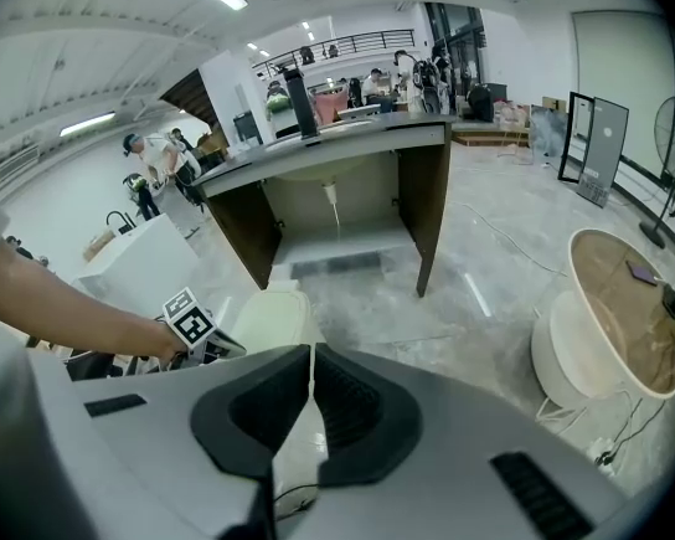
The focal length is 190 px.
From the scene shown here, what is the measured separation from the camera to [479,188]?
148.3cm

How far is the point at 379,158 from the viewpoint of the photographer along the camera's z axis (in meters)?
0.833

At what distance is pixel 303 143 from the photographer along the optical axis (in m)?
0.410

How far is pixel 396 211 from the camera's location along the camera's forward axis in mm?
1042

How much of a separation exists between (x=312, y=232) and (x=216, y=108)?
3.964m

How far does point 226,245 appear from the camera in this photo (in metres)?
1.709

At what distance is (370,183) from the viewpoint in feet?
3.041

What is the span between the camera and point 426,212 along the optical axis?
2.209 ft

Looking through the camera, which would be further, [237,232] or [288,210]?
[288,210]

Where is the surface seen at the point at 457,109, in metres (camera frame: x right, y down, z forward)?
(2.712, -3.366, 2.913)

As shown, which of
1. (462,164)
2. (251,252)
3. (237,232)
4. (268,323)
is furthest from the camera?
(462,164)

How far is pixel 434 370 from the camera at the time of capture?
0.670 metres

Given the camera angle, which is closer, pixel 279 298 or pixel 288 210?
pixel 279 298

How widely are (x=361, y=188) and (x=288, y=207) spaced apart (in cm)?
43.0

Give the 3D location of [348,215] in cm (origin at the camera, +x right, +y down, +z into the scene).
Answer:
(6.4, -31.6, 106.3)

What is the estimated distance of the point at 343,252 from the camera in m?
0.924

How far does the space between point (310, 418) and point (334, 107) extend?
4.137m

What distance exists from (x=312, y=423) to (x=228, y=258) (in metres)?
1.441

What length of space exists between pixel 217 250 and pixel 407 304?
1777 millimetres

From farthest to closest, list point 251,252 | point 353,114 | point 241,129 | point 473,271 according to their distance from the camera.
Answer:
point 241,129 > point 353,114 > point 473,271 > point 251,252

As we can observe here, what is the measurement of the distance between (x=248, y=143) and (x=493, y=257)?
12.448 feet

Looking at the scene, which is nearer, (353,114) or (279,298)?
(279,298)

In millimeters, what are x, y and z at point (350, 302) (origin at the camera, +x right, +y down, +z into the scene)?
(68, 167, 970)
